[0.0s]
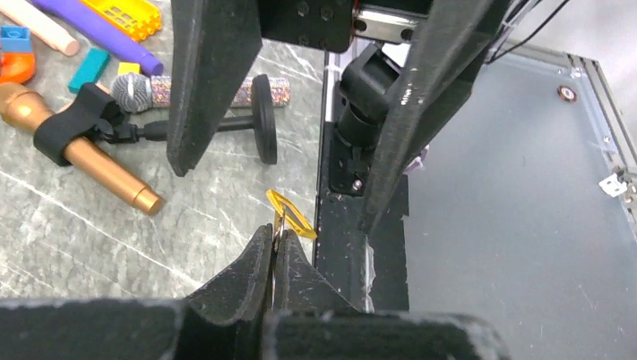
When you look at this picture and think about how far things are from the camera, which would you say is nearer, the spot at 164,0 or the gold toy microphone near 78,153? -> The gold toy microphone near 78,153.
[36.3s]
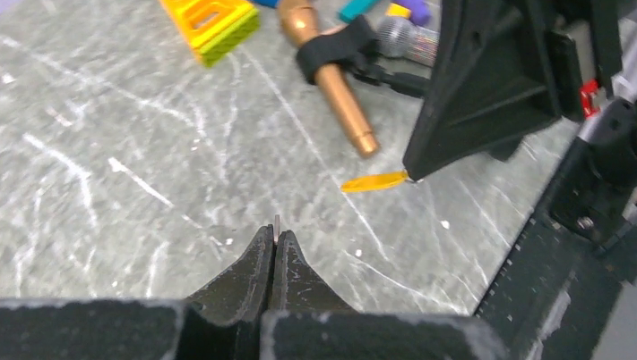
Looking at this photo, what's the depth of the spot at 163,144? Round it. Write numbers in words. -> Forty-five centimetres.
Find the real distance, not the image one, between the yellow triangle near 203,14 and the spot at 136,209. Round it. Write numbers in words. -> Twenty-seven centimetres.
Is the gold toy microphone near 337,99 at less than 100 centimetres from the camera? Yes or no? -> Yes.
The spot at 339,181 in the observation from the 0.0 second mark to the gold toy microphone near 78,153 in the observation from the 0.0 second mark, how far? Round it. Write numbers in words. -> Thirty-two centimetres.
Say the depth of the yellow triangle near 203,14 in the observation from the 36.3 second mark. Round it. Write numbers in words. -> Fifty centimetres.
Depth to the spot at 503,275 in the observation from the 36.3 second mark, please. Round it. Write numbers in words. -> Forty-three centimetres.
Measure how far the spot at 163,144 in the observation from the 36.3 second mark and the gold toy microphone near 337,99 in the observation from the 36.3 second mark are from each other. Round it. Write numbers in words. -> Twenty-two centimetres.
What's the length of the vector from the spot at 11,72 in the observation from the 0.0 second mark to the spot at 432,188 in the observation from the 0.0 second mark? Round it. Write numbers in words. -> Fifty-six centimetres.
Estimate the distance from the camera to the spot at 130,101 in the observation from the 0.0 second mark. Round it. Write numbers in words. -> Forty-seven centimetres.
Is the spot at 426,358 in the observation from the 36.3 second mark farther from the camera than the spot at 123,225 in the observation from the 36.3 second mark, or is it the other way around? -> The spot at 123,225 in the observation from the 36.3 second mark.
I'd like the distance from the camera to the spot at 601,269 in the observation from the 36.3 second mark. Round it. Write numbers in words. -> Forty-four centimetres.
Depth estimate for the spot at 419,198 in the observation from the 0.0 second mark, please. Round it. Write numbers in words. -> Fifty-four centimetres.
